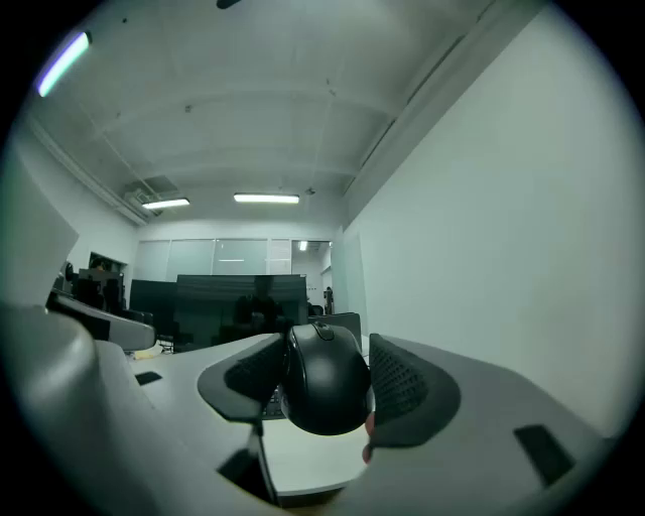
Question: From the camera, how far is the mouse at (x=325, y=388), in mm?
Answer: 81 millimeters.

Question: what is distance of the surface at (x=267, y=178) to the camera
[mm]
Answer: 3250 millimeters.

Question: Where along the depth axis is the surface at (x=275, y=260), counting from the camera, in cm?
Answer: 338.0 centimeters.

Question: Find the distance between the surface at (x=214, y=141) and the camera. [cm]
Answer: 206.0 centimeters.

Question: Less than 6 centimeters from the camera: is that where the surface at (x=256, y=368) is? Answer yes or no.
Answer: No.

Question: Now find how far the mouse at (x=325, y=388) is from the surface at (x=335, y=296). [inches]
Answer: 135.2 inches.

